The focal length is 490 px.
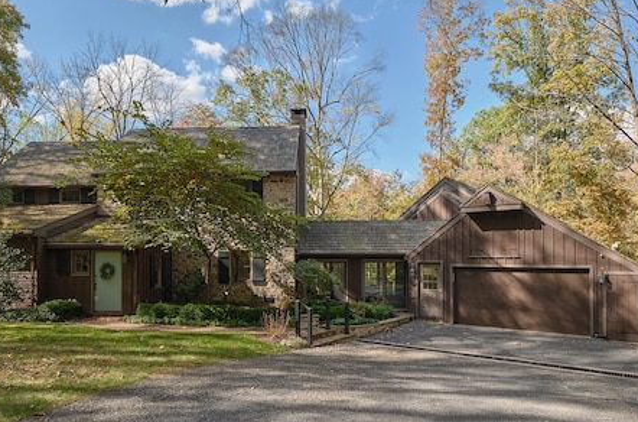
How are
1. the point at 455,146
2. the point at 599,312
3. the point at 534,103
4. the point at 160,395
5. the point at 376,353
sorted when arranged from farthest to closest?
1. the point at 455,146
2. the point at 534,103
3. the point at 599,312
4. the point at 376,353
5. the point at 160,395

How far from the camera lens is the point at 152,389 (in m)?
8.65

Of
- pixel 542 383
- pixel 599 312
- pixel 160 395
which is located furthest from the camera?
pixel 599 312

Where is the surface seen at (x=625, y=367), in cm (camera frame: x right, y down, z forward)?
(692, 350, 1160)

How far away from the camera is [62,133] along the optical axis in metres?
33.1

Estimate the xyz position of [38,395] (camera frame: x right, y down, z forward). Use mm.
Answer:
(-4454, 2897, 7936)

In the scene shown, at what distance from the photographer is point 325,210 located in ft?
109

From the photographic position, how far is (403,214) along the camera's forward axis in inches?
1082

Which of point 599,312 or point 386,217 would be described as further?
point 386,217

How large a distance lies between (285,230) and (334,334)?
4.37 metres

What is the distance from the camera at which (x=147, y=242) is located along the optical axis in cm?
1743

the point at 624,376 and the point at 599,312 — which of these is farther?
the point at 599,312

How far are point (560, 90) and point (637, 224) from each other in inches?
338

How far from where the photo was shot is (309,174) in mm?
31231

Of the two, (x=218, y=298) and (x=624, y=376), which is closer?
(x=624, y=376)

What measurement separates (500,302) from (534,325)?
1.28 meters

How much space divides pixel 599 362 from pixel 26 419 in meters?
12.0

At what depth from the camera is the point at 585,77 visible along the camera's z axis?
21587 millimetres

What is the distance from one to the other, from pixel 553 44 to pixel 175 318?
1992 cm

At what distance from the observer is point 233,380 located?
947 centimetres

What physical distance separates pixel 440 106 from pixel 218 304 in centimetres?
1888

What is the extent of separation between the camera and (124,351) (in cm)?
1154

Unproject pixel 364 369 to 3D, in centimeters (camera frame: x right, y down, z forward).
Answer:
(96, 334, 1080)
